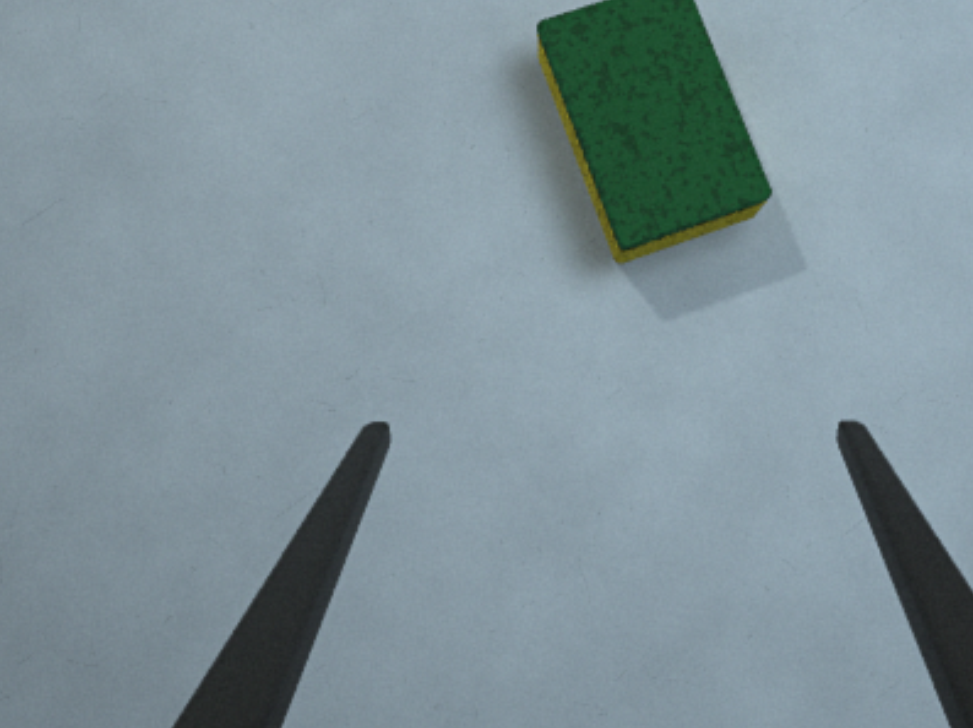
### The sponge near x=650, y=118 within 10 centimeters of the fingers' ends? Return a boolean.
false

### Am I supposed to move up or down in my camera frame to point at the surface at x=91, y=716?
down

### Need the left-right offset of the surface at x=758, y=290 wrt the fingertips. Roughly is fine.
right 7 centimeters

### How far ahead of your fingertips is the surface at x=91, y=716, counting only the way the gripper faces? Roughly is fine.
about 13 centimeters

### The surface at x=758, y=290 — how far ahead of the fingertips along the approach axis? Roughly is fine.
about 25 centimeters

